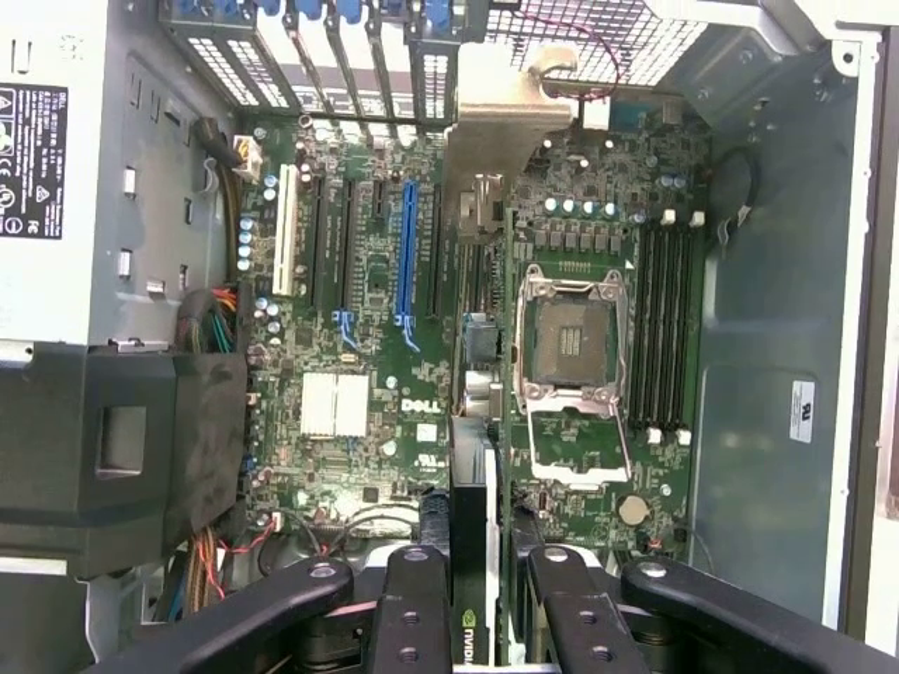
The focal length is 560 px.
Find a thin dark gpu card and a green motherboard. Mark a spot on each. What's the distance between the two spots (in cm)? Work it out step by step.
Thin dark gpu card: pixel (474, 562), depth ≈ 12.9 cm
Green motherboard: pixel (365, 409), depth ≈ 37.3 cm
Offset in the image plane ≈ 6.2 cm
Depth offset = 37.3 - 12.9 = 24.4 cm
Total distance = √(offset in the image plane² + depth offset²) = √(6.2² + 24.4²) = 25.2 cm
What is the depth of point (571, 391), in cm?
37.7
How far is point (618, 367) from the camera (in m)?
0.38
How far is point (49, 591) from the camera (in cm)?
24.5
